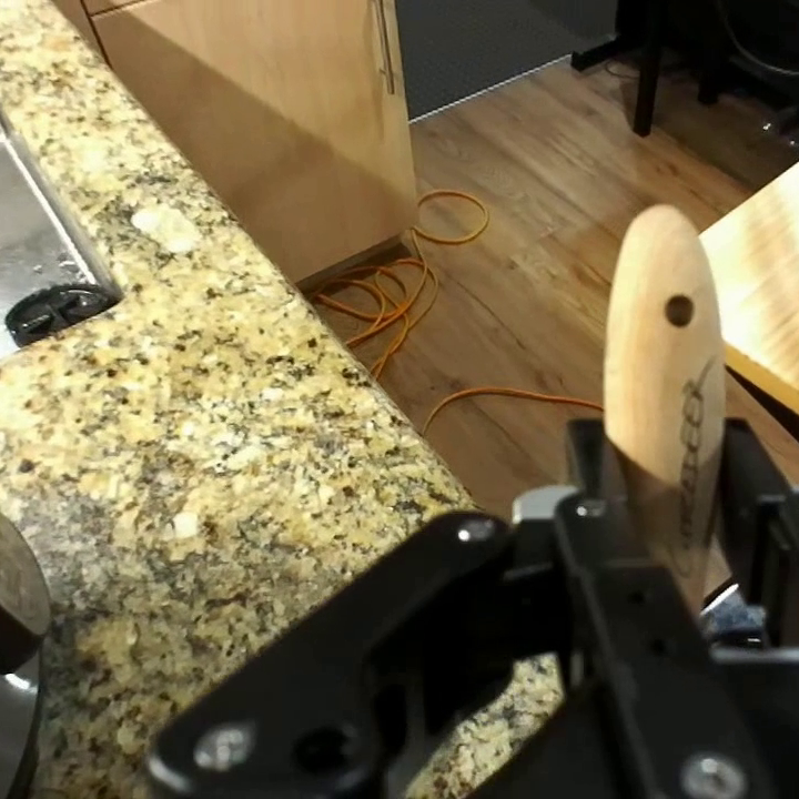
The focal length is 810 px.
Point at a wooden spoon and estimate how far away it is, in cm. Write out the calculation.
Pixel: (658, 365)
Edges: (603, 402), (726, 402)
Span in the image = 726 - 603 = 123 px
Actual span ~ 2.3 cm
Depth = focal length * actual span / span in the image = 810 * 2.3 / 123 = 15.1 cm
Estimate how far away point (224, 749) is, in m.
0.08
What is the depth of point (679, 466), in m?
0.15
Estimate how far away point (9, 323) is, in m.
0.70
